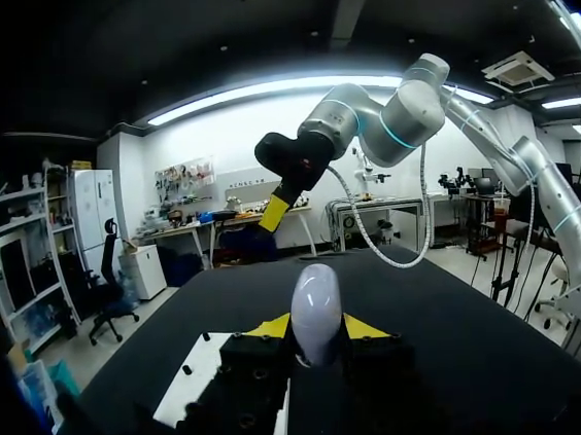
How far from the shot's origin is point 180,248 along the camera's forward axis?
3.111 metres

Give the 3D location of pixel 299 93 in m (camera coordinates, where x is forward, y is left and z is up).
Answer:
(2.994, -0.075, 1.945)

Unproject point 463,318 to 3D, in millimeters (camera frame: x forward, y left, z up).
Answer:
(228, -261, -153)

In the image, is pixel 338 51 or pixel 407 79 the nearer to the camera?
pixel 407 79

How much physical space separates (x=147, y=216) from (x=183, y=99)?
75.11 inches

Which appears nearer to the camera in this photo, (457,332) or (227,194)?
(457,332)

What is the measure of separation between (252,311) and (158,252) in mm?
3012

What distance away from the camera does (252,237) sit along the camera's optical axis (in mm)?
2802

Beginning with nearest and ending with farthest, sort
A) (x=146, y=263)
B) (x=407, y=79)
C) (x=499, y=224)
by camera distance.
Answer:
(x=407, y=79) < (x=499, y=224) < (x=146, y=263)

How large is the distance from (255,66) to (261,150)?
9.821 feet

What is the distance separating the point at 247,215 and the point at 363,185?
1.507 meters

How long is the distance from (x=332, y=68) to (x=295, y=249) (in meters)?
2.669

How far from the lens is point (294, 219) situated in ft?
10.175

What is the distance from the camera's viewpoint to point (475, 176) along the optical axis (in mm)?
2638

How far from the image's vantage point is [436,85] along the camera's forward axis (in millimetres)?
328

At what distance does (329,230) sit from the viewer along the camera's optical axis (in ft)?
10.034

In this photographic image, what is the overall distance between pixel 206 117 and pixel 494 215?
374.0cm

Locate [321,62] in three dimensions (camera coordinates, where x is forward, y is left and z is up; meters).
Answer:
(2.437, -0.345, 2.175)

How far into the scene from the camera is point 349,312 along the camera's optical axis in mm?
338

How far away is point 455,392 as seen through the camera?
0.386 ft

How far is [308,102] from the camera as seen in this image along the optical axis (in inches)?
117.82

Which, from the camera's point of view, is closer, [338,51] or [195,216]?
[338,51]

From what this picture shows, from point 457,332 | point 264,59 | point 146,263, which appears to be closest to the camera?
point 457,332
